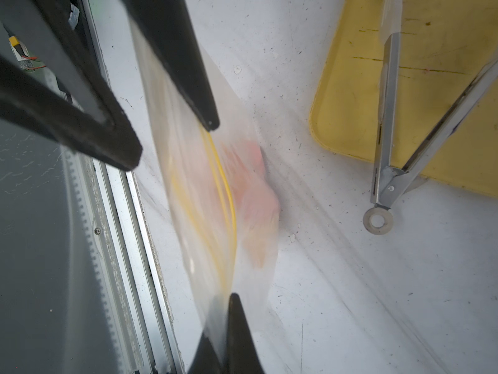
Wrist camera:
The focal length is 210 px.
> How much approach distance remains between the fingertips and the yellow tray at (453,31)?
18.6 cm
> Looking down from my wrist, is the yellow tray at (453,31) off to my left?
nope
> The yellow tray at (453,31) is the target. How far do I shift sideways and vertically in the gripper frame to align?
22.1 cm to the right, then 12.3 cm up
